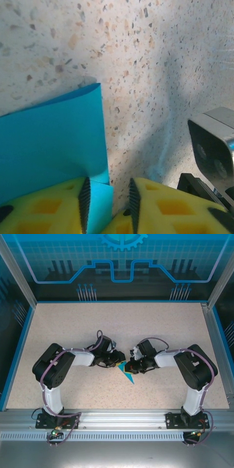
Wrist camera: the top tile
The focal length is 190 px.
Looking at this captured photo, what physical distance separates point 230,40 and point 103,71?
229 millimetres

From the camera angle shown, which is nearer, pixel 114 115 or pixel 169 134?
pixel 114 115

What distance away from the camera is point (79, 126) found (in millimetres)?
78

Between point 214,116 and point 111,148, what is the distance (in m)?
0.061

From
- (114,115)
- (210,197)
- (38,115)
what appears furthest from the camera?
(210,197)

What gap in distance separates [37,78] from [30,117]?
0.013m

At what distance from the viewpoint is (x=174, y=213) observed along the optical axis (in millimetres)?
71

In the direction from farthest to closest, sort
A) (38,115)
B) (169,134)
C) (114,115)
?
1. (169,134)
2. (114,115)
3. (38,115)

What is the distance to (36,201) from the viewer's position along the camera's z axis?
0.218 ft

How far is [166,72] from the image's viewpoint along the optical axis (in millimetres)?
134

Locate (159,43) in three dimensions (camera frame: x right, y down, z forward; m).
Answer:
(0.026, -0.044, 0.116)

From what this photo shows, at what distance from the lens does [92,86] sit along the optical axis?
0.267 feet

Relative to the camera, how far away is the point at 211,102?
0.254 meters

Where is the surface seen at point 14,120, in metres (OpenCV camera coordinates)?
(-0.033, 0.001, 0.058)

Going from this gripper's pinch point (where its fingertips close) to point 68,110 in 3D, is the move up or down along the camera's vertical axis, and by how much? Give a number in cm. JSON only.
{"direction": "up", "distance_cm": 3.6}

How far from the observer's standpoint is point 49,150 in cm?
7.1

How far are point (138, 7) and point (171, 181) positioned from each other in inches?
7.18

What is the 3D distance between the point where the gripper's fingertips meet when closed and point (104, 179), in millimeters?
12

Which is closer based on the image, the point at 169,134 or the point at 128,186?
the point at 128,186

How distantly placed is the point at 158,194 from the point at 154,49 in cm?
8.1

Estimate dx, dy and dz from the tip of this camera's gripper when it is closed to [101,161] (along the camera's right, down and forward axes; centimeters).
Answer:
(-0.4, -1.1, 0.4)

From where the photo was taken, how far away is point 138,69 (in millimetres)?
106

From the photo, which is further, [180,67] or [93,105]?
[180,67]

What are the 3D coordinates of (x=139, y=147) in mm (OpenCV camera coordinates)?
(15, 21, 132)

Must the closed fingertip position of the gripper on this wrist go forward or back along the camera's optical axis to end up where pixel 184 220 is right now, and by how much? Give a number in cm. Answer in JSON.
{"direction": "back", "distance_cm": 3.5}

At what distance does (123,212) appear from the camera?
13.3cm
